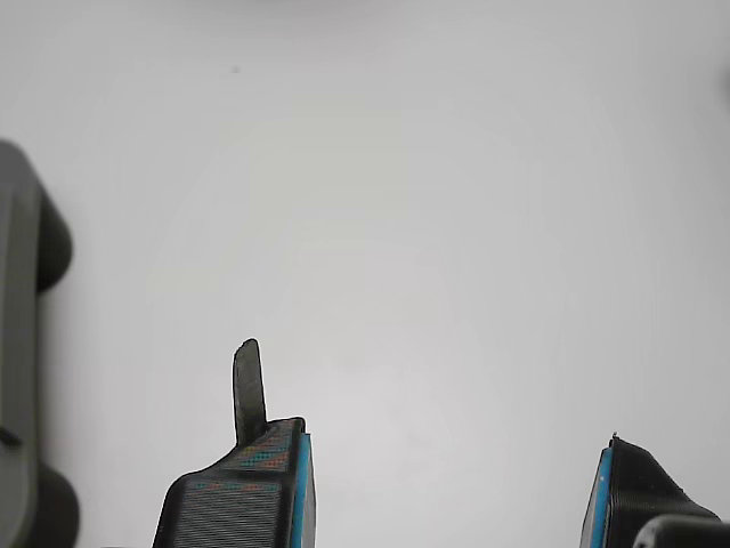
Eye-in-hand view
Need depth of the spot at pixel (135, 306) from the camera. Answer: That's 307 millimeters.
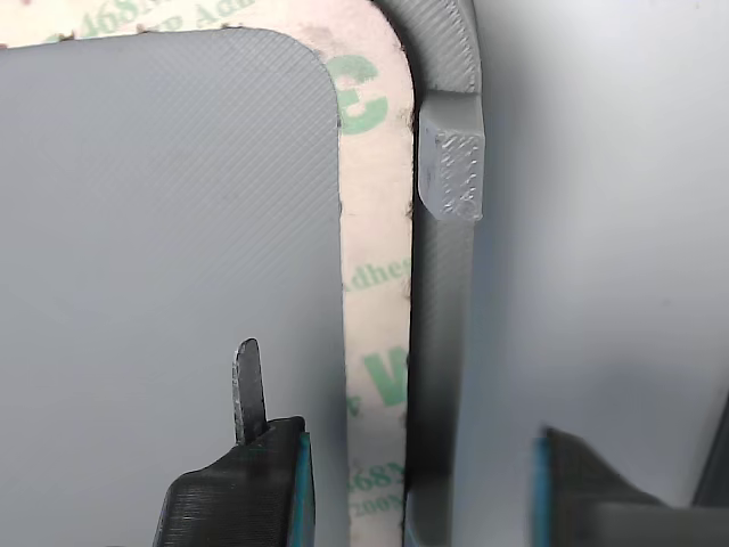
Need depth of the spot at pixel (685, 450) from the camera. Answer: That's 204 millimeters.
